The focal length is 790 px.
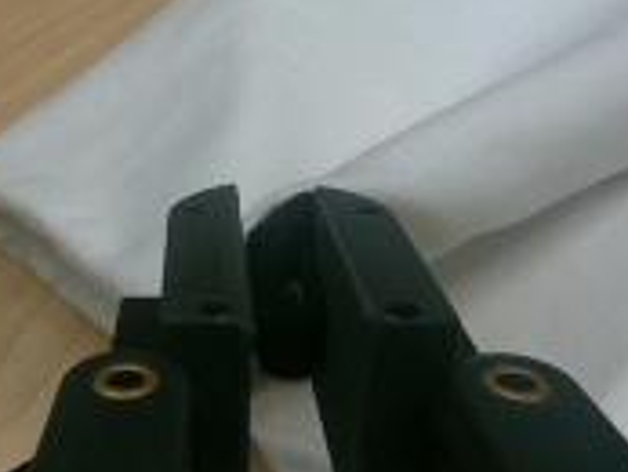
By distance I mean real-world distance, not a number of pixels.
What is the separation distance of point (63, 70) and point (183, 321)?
19.9 centimetres

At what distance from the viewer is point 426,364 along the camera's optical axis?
0.08 m

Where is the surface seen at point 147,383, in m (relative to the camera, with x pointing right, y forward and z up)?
(-0.015, 0.070, -0.013)

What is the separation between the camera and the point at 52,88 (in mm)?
244

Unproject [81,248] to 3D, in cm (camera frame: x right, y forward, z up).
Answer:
(-5.1, 16.8, -0.3)

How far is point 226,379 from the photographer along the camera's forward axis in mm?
76

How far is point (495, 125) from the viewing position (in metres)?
0.15

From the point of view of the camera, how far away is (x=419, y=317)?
0.08 meters

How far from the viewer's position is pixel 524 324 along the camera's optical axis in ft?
0.57

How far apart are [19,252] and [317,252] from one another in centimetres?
11.7

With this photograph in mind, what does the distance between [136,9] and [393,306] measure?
0.730 ft

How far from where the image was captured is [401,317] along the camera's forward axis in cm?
7.9

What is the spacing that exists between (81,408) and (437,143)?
0.307ft

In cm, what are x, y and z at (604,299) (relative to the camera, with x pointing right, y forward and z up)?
(6.0, 17.8, -1.3)

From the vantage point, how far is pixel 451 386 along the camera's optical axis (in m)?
0.07

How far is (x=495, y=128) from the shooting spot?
0.490ft
